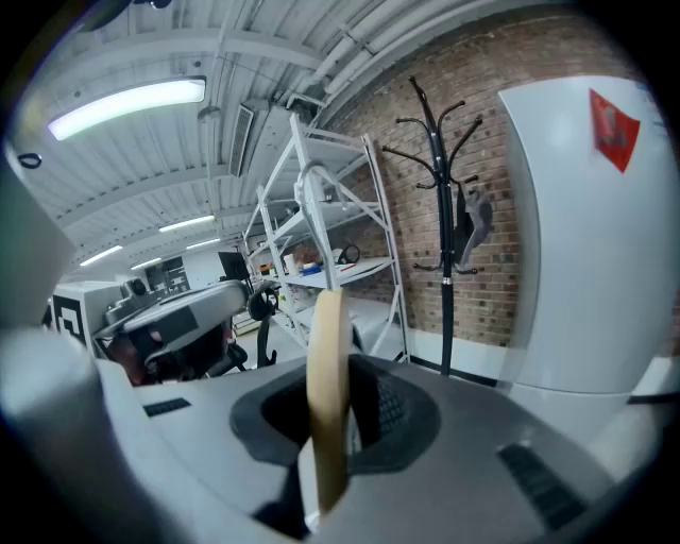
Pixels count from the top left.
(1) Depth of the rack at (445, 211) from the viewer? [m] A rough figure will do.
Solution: Approx. 0.5m
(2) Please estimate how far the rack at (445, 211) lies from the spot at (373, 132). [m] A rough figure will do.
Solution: Approx. 1.0m
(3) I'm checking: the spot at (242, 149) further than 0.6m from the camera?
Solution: Yes
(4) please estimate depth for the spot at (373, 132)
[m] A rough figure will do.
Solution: Approx. 1.0m
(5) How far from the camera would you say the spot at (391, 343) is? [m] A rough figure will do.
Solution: Approx. 1.4m
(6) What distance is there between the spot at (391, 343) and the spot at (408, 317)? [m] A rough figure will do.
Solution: Approx. 0.3m
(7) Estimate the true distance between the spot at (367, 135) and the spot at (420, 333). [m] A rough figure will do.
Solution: Approx. 1.6m
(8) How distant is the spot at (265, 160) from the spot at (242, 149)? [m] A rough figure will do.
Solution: Approx. 0.4m
